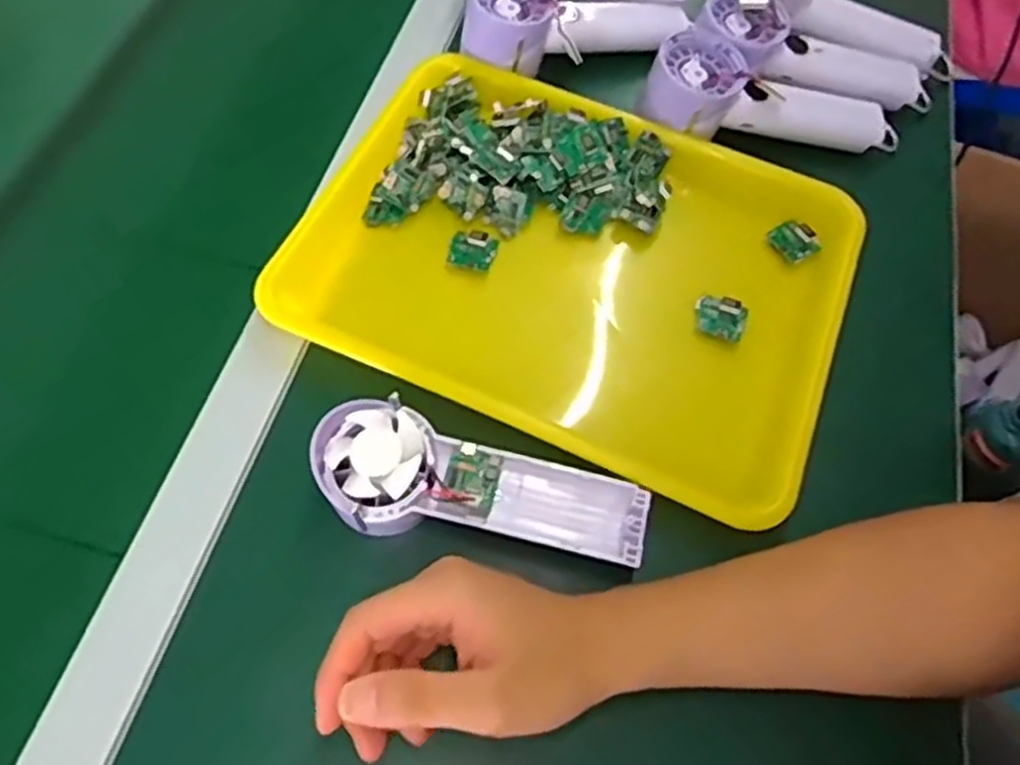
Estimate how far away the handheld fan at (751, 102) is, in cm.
56.5
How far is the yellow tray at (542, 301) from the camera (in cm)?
51.0
